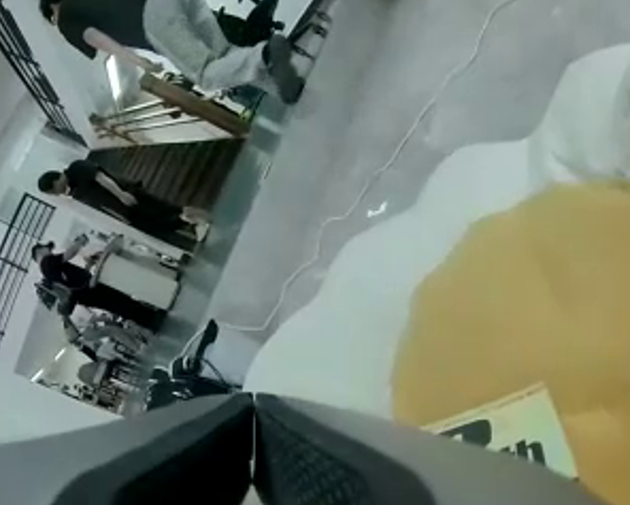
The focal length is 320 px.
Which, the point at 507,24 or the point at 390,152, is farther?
the point at 390,152

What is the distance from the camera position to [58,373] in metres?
5.285

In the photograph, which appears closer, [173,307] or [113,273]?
[113,273]

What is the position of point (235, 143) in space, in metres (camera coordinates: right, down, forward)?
(-0.904, -1.269, 3.536)

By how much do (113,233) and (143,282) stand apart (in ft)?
2.250

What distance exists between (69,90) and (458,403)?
5.411m

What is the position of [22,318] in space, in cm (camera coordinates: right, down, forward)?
(-615.0, 153.2, 512.4)

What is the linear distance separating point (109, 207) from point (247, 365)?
2.400 metres

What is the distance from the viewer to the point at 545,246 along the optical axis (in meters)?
0.315

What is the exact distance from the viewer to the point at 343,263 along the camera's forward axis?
24.13 inches

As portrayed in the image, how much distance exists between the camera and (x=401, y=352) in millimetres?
439

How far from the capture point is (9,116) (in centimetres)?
488.8

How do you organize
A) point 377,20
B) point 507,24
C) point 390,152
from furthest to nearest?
point 377,20 → point 390,152 → point 507,24

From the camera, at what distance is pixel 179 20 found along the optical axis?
1.268 m

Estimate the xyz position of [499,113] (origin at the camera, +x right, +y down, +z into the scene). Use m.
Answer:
(0.490, -0.349, 0.768)

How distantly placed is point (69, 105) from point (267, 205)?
16.027ft

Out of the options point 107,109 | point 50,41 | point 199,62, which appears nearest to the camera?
point 199,62

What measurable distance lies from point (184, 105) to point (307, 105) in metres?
2.241

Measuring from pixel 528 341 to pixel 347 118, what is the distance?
5.174 ft

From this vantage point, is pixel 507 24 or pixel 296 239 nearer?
pixel 507 24

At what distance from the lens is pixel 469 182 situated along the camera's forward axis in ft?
1.595

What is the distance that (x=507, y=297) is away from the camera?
0.328 meters

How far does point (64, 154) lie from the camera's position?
18.858ft
